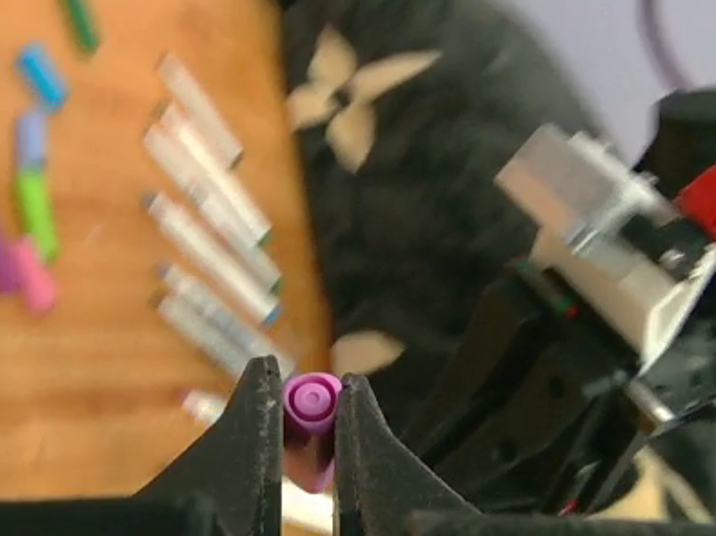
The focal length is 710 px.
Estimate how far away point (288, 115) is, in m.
0.604
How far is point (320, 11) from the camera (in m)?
0.625
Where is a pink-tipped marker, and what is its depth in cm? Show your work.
Position in the image: (39, 289)
Edges: (25, 239), (45, 312)
Size in the image = √((45 − 25)² + (312 − 239)²) = 76 px
Actual size ≈ 3.2 cm
Distance = focal length × actual size ÷ size in the image = 710 × 3.2 ÷ 76 = 29.9 cm
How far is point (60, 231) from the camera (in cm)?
33.2
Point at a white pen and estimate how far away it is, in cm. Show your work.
Position in the image: (184, 231)
Edges: (146, 194), (273, 319)
Size in the image = √((273 − 146)² + (319 − 194)²) = 178 px
Actual size ≈ 10.7 cm
Distance = focal length × actual size ÷ size in the image = 710 × 10.7 ÷ 178 = 42.7 cm
